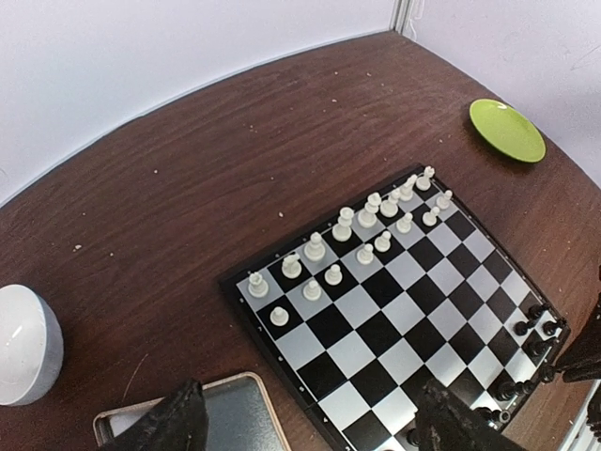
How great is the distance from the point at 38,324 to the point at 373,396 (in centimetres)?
32.1

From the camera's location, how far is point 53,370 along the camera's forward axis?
20.2cm

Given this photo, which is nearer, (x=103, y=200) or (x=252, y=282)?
(x=252, y=282)

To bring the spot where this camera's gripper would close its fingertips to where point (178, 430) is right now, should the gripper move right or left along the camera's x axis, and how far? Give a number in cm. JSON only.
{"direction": "left", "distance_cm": 3.8}

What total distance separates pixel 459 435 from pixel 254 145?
39.2cm

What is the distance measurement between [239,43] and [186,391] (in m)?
0.555

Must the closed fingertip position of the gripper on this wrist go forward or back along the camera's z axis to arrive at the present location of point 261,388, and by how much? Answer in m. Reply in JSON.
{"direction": "forward", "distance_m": 0.151}

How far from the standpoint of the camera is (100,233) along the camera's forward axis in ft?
1.059

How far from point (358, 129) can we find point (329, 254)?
21.1 cm

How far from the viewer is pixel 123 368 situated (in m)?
0.251

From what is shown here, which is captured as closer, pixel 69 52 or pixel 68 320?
pixel 68 320

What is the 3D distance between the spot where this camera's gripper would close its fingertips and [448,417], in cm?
4.3

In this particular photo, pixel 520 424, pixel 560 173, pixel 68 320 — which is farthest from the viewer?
pixel 560 173

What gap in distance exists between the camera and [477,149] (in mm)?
426

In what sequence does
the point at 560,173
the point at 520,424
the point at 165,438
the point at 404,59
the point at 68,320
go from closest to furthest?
the point at 165,438 → the point at 520,424 → the point at 68,320 → the point at 560,173 → the point at 404,59

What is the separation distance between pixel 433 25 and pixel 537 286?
2.083ft

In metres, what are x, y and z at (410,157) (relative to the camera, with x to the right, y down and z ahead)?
(0.137, -0.104, 0.404)

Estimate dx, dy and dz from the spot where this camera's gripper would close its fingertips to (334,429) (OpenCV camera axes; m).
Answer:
(0.020, 0.107, 0.132)

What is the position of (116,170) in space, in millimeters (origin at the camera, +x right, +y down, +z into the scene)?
(-262, -87, 373)

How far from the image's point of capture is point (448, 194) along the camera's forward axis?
1.074 feet

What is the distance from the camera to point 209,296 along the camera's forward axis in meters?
0.295

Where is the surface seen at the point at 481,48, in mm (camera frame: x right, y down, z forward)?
(377, -407, 540)

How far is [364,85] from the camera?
48.6 centimetres

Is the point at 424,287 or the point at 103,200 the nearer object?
the point at 424,287

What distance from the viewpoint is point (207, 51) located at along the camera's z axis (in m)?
0.450

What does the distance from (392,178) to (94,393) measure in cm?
41.3

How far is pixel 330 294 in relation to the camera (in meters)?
0.285
